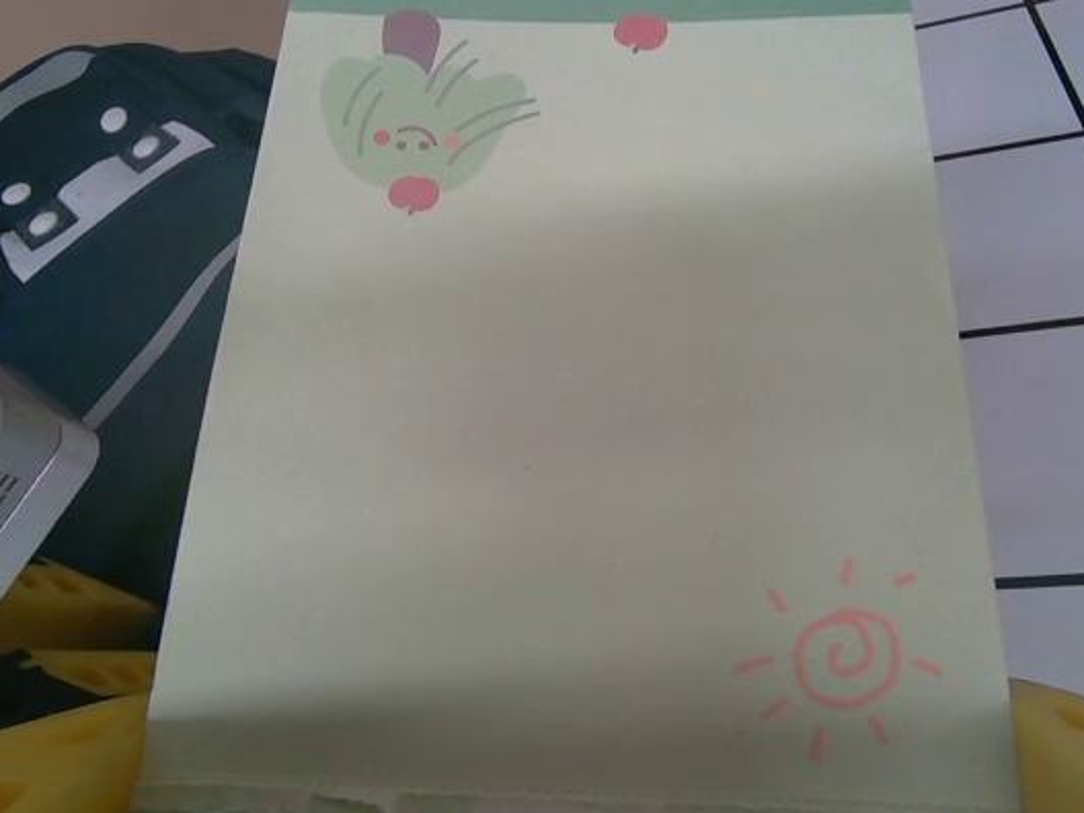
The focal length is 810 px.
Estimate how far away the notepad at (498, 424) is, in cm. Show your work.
Actual size ≈ 8.6 cm
Opposite edges: (202, 424), (970, 424)
Apparent size = 970 - 202 = 768 px
Distance = focal length × actual size / apparent size = 810 × 8.6 / 768 = 9.1 cm
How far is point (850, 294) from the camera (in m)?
0.095
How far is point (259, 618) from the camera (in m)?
0.084
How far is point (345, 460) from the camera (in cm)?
9.0
